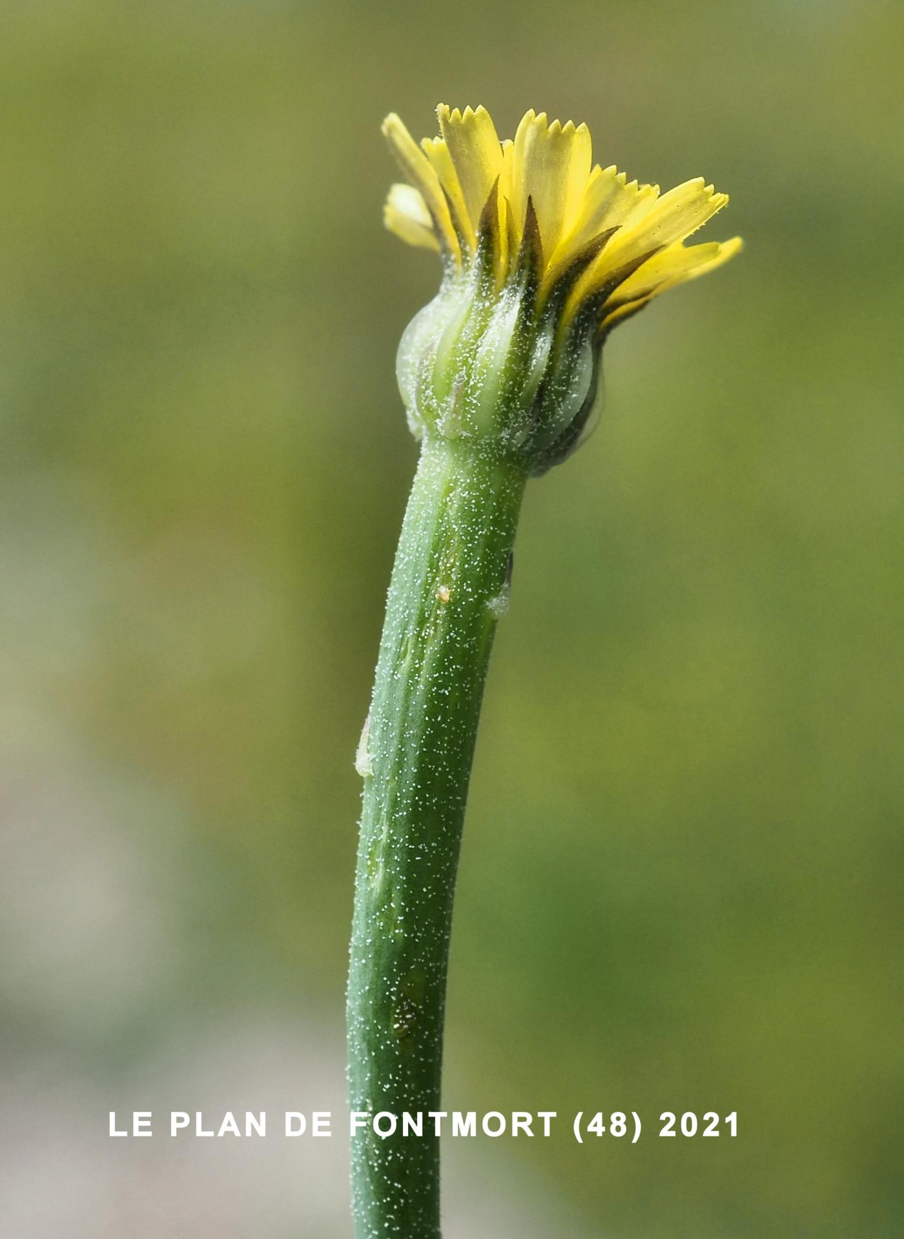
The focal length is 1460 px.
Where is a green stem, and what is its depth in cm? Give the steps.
Pixel: (423, 818)
Opposite edges: (374, 1233), (460, 446)
Apparent span = √((460 − 374)² + (1233 − 446)²) = 792 px
Physical span ≈ 2.3 cm
Distance = focal length × physical span / apparent span = 1460 × 2.3 / 792 = 4.2 cm
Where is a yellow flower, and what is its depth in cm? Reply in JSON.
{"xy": [529, 275], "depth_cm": 4.3}
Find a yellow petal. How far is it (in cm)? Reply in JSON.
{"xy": [650, 233], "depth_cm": 4.3}
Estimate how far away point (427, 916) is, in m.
0.042
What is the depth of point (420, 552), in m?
0.043
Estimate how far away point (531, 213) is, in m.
0.042
